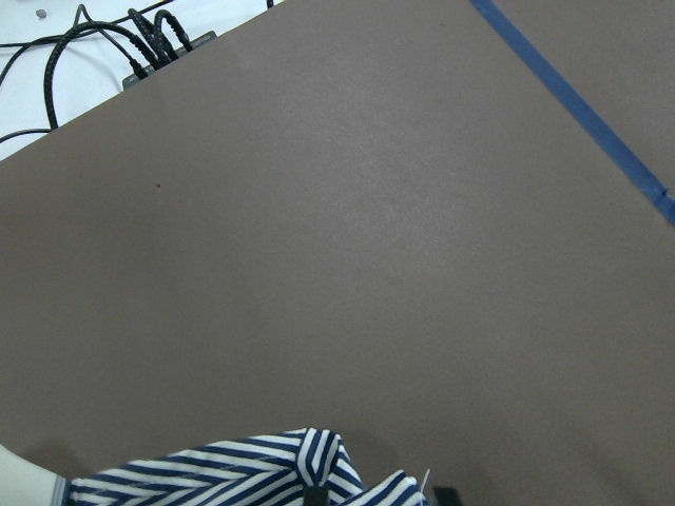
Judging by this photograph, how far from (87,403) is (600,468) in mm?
235

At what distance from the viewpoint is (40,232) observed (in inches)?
11.15

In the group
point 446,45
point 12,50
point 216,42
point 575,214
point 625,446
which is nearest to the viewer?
point 625,446

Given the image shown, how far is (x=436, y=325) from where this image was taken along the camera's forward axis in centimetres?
22.7

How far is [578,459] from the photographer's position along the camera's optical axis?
198 mm

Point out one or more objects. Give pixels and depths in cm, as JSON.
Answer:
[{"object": "shirt", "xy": [232, 475], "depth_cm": 21.1}]

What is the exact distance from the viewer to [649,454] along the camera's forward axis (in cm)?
19.4

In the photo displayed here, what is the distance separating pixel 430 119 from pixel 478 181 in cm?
4.5

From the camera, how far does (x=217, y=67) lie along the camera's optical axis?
0.997 ft

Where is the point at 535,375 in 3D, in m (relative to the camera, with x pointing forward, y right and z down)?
(0.212, 0.085, 0.054)

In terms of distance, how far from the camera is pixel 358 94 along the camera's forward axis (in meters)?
0.279

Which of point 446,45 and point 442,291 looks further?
point 446,45

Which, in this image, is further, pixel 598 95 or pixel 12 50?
pixel 12 50

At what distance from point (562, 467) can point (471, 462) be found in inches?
1.41

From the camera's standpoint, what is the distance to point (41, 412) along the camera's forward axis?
0.244 metres

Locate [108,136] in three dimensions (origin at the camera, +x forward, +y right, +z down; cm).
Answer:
(30.0, -14.2, -7.1)

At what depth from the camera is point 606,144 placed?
0.796 feet

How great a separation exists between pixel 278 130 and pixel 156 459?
0.594 feet
